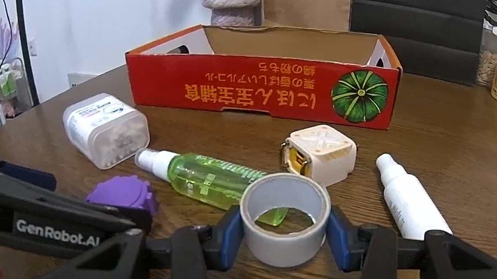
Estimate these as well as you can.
To move the view from the grey tape roll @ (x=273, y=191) over to the purple lid, should the frame pan left or right?
A. left
B. right
A
In an unaltered print of this photo, which half, right or left, should you tell a friend to check for the purple lid?
A. left
B. right
A
